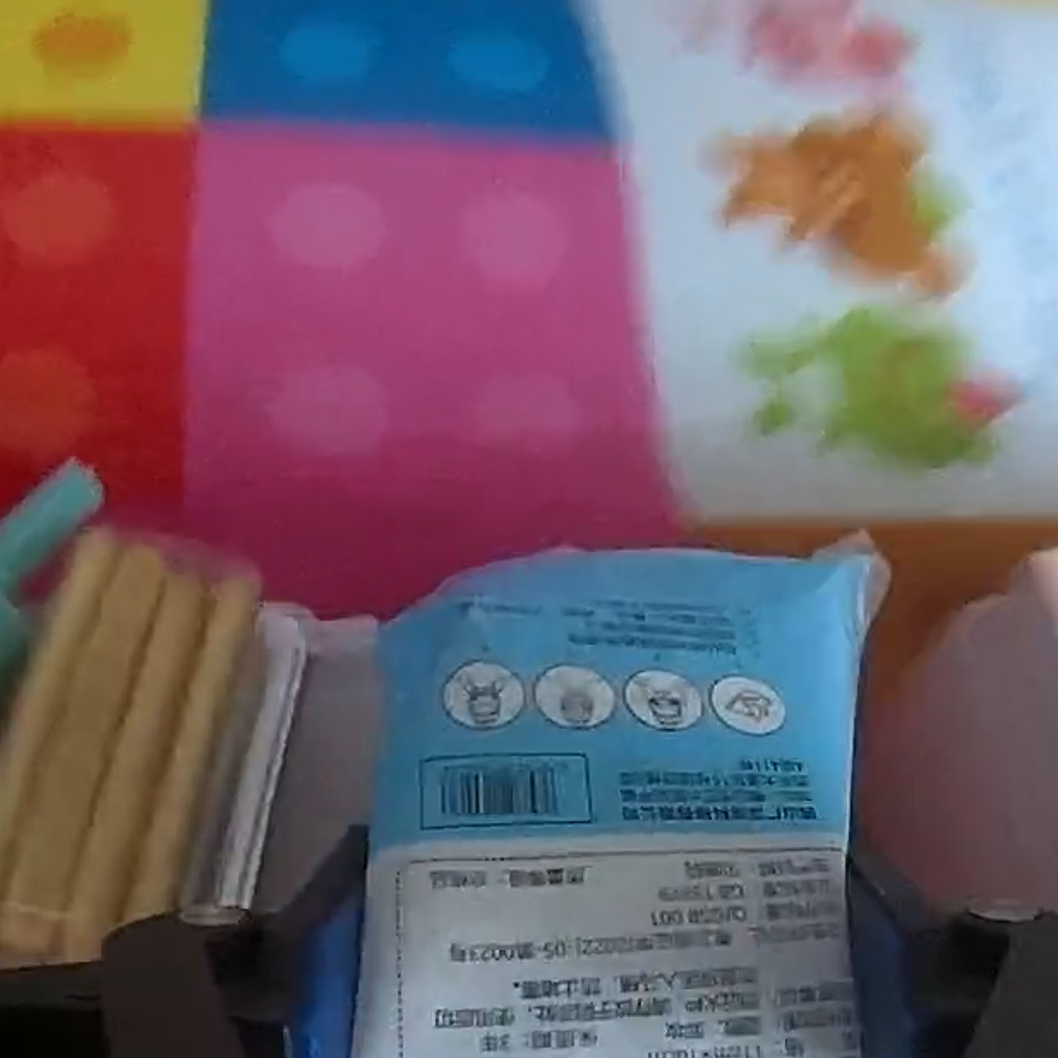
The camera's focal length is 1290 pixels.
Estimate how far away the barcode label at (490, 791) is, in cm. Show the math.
Real size ≈ 1.8 cm
Edges: (423, 794), (590, 788)
Size in the image = √((590 − 423)² + (794 − 788)²) = 167 px
Depth = focal length × real size ÷ size in the image = 1290 × 1.8 ÷ 167 = 13.9 cm
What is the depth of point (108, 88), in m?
0.258
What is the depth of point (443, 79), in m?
0.287
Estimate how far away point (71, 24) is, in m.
0.267
